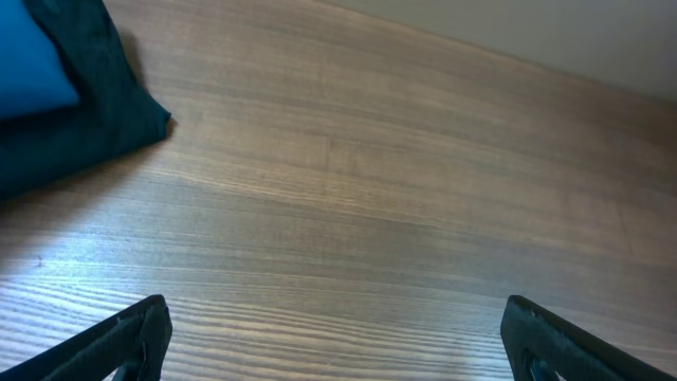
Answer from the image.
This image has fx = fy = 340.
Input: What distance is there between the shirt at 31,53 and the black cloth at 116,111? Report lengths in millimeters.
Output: About 78 millimeters.
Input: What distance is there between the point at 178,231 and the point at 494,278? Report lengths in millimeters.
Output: About 374 millimeters.
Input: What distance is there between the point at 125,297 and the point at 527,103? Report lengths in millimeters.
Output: About 653 millimeters.
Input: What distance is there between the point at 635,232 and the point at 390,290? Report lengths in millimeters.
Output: About 433 millimeters.
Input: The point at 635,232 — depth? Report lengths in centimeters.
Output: About 53.1 centimeters.
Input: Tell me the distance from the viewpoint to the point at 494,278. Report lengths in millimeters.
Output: About 427 millimeters.
